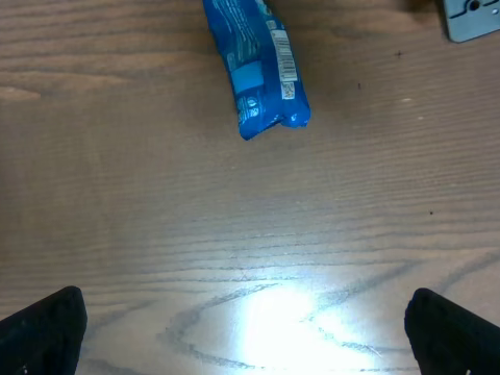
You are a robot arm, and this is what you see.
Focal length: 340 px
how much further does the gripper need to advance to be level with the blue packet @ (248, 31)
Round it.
19 cm
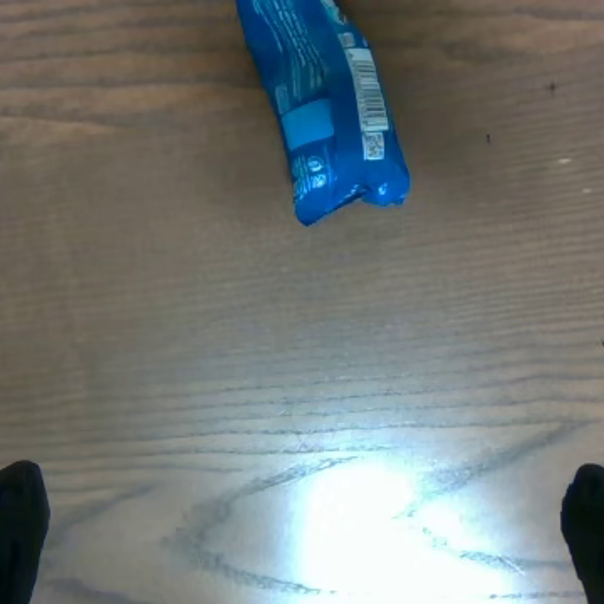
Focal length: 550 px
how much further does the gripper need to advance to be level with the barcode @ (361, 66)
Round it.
18 cm
